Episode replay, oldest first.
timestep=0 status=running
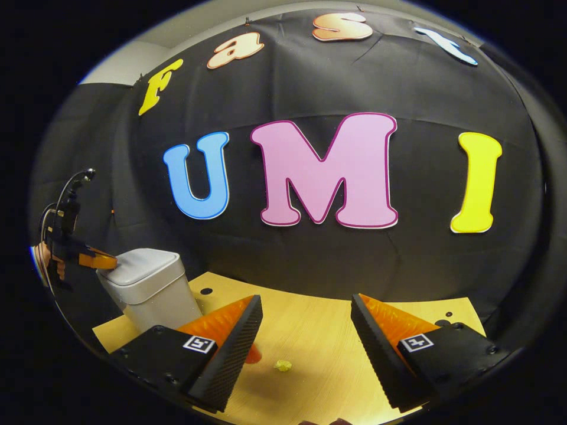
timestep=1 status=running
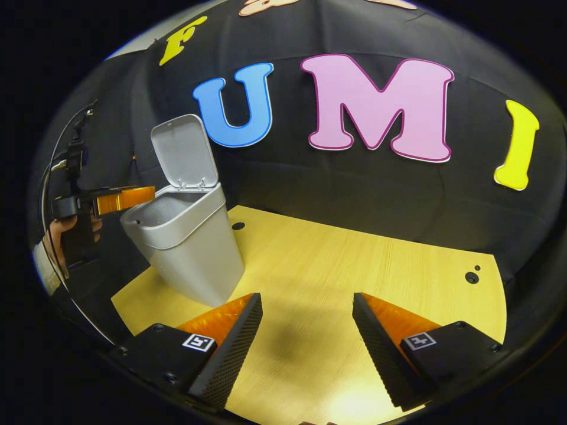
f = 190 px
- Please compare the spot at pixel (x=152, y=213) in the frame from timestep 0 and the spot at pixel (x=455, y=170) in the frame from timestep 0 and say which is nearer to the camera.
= spot at pixel (x=455, y=170) in the frame from timestep 0
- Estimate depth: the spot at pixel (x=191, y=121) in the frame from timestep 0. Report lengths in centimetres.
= 52.2
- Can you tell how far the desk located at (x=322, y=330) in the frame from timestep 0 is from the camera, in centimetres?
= 40.7
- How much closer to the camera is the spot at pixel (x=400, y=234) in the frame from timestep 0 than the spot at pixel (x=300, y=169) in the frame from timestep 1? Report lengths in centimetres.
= 19.0
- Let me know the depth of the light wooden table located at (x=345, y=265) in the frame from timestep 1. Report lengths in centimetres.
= 52.0
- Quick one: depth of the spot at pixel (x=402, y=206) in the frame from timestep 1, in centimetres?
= 47.4
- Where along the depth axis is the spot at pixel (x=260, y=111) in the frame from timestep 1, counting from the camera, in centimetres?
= 46.9
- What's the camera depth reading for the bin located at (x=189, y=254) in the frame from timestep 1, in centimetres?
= 32.6
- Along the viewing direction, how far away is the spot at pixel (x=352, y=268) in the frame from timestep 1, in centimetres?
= 50.6
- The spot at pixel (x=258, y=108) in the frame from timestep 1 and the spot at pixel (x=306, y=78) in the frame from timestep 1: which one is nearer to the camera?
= spot at pixel (x=306, y=78) in the frame from timestep 1
